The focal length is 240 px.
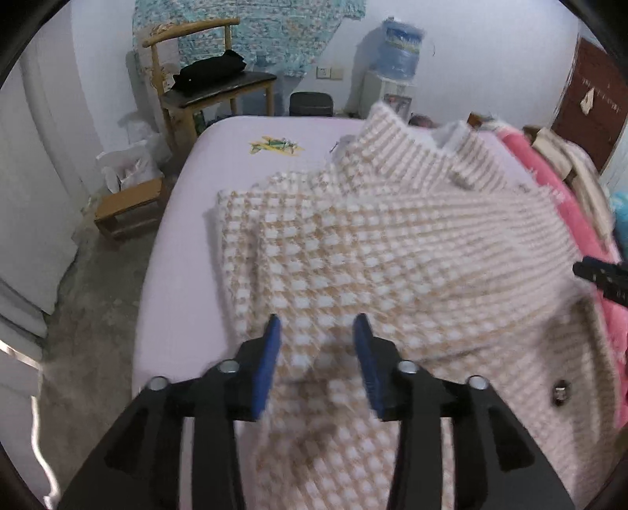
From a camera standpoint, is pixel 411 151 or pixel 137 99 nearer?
pixel 411 151

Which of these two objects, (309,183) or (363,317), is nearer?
(363,317)

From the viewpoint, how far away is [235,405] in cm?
6.4

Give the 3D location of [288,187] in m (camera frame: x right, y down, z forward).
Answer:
(-0.024, -0.074, 0.224)

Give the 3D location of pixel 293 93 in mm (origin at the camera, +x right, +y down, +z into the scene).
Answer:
(-117, -961, 1108)

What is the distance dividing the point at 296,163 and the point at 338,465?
0.953ft

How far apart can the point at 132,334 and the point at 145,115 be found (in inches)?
49.46

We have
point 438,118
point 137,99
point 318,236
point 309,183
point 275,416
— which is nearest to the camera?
point 275,416

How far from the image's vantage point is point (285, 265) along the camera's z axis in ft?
0.51

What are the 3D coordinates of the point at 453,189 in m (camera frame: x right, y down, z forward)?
(0.176, -0.096, 0.259)

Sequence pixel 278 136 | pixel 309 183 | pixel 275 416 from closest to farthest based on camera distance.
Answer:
1. pixel 275 416
2. pixel 309 183
3. pixel 278 136

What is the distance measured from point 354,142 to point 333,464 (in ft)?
0.94

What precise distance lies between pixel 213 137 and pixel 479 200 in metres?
0.36

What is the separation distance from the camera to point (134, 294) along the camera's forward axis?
25.59 inches

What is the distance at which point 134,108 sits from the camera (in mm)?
893

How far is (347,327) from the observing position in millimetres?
133

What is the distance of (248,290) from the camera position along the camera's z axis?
0.508 ft

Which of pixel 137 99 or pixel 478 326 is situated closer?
pixel 478 326

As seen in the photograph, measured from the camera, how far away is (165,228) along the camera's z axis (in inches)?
8.34

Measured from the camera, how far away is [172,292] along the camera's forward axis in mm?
171

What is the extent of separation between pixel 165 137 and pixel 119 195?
564 millimetres

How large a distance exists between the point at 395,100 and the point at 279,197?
1404mm

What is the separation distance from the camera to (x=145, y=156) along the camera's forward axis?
2.762ft
